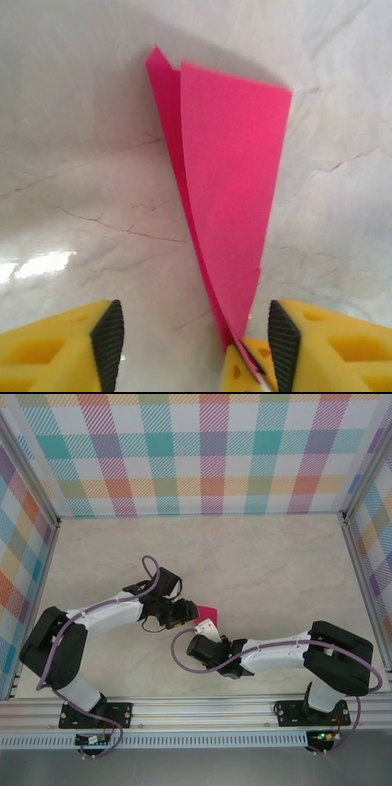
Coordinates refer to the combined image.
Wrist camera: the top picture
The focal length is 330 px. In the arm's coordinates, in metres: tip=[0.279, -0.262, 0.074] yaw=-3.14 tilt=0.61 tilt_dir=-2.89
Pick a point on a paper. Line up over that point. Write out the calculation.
Paper: at (231, 174)
Spot straight below the gripper: (118, 243)
Error right in the picture ≈ 0.057 m
Error up in the picture ≈ 0.022 m
Picture right, in the arm's axes = (cos(yaw), sin(yaw)) = (cos(-3.14), sin(-3.14)) = (-1.000, -0.002)
Picture up, in the arm's axes = (-sin(yaw), cos(yaw)) = (0.002, -1.000)
Move = error right × picture right + error up × picture up = 0.057 × (-1.000, -0.002) + 0.022 × (0.002, -1.000) = (-0.057, -0.022) m
Goal = tip + move = (0.279, -0.262) + (-0.057, -0.022) = (0.222, -0.284) m
Length of the move = √((-0.057)² + (-0.022)²) = 0.061 m
Lined up already (within 0.02 m)? 0.061 ≥ 0.02, so no
